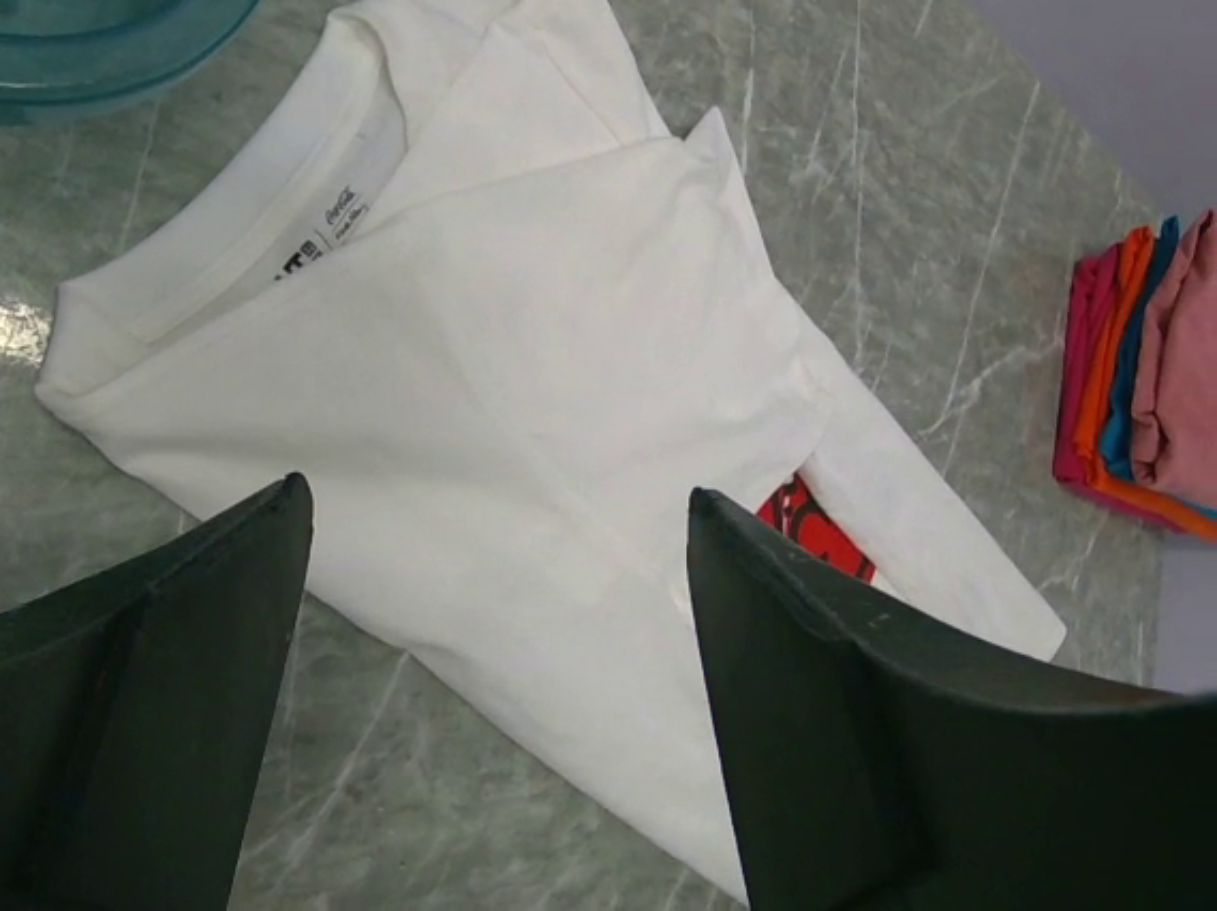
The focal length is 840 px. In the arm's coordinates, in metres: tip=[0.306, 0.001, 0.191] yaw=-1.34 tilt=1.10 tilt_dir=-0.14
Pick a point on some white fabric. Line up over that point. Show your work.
White fabric: at (544, 334)
Spot straight below the gripper: (223, 490)
Error right in the image ≈ 0.137 m
Error up in the image ≈ 0.071 m
Image right, in the arm's axes = (cos(yaw), sin(yaw)) = (cos(-1.34), sin(-1.34)) = (0.229, -0.973)
Image up, in the arm's axes = (-sin(yaw), cos(yaw)) = (0.973, 0.229)
Move = error right · image right + error up · image up = 0.137 · (0.229, -0.973) + 0.071 · (0.973, 0.229) = (0.100, -0.117) m
Target = tip + move = (0.306, 0.001) + (0.100, -0.117) = (0.406, -0.116) m
Length of the move = √(0.100² + (-0.117)²) = 0.154 m
Already lined up (within 0.02 m)? 0.154 ≥ 0.02, so no
